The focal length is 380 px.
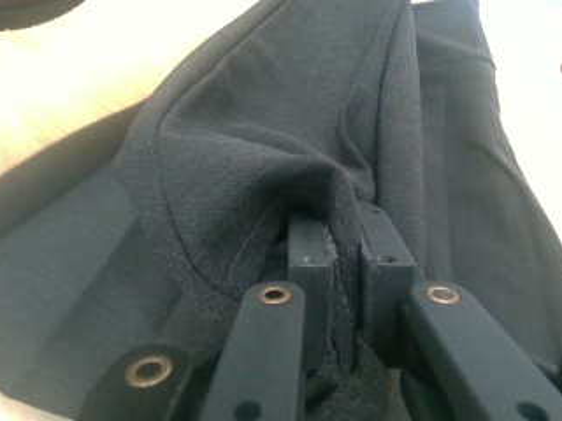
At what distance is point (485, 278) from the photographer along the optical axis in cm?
19.4

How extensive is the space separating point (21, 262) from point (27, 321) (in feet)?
0.138

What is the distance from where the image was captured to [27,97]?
380mm

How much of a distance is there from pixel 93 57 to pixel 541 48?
43.6 centimetres

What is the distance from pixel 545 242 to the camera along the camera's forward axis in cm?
20.1

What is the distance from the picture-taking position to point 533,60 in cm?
31.1

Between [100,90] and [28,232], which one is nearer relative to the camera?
[28,232]

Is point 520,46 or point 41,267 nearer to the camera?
point 41,267

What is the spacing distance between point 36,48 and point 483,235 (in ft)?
1.633

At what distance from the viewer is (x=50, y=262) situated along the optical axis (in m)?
0.238

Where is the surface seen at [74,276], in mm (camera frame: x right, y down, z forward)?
(-121, 39, 231)

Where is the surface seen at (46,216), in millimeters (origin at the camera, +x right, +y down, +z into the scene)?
(-154, 4, 259)

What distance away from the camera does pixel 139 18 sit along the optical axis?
17.96 inches

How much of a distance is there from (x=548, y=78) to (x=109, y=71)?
0.400 metres

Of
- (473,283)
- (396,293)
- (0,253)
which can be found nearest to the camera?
(396,293)

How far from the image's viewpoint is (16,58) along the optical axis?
43.4 centimetres

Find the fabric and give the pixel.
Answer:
(280,149)

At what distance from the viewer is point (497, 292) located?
189 mm
